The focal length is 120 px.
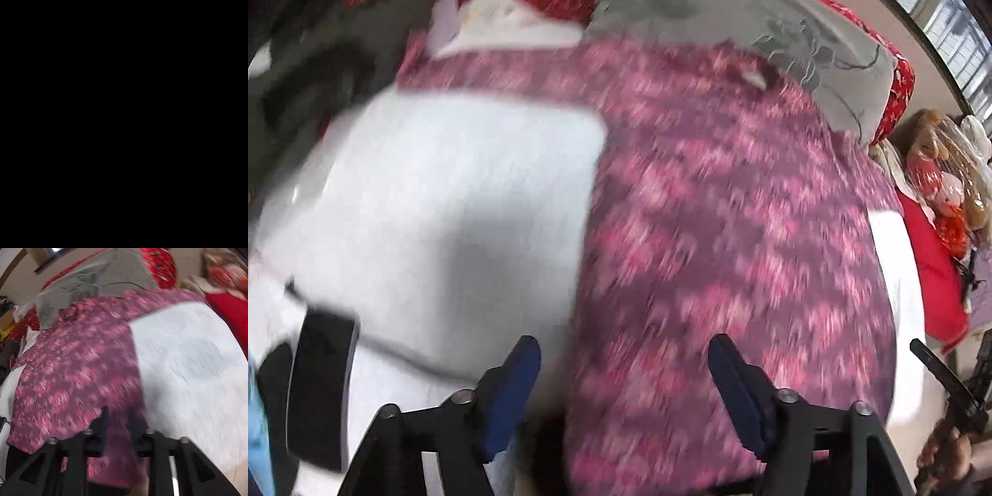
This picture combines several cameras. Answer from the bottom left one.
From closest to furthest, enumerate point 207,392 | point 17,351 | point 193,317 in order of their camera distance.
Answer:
point 207,392 → point 193,317 → point 17,351

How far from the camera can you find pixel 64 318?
431 millimetres

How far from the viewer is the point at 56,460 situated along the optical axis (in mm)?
51

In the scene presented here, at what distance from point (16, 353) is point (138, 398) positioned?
88.6cm

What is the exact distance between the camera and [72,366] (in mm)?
250

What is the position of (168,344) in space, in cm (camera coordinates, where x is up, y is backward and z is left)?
(5.4, -21.6, -8.9)

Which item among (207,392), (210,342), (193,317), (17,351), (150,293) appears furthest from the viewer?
(17,351)

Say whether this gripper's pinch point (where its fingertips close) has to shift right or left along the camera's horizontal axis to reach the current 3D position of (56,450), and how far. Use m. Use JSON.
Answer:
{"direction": "left", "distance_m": 0.036}

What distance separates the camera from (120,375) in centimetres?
20.8

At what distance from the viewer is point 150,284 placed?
364 millimetres

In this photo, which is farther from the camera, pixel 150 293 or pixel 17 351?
pixel 17 351

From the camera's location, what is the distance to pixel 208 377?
157 mm

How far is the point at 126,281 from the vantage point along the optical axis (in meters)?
0.36

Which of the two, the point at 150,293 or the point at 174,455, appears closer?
the point at 174,455

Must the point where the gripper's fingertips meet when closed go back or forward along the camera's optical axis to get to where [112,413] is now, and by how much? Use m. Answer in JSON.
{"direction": "forward", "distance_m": 0.045}

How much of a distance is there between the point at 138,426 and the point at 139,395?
0.09 m

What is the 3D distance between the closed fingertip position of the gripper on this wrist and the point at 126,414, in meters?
0.05

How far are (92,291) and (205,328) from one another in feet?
1.40

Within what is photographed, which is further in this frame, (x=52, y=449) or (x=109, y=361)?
(x=109, y=361)

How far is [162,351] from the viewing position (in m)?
0.21

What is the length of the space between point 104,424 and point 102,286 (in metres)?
0.48

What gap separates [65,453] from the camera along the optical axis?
0.06 metres

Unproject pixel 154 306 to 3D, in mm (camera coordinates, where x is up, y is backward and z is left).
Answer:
(206, -319, -98)

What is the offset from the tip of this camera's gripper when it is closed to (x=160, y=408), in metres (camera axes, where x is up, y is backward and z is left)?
(-0.011, -0.037, -0.063)

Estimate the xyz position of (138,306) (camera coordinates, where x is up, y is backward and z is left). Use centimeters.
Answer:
(21.5, -34.0, -5.2)

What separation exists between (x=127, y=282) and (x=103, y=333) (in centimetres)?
26.5

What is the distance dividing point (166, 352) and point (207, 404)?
0.387ft
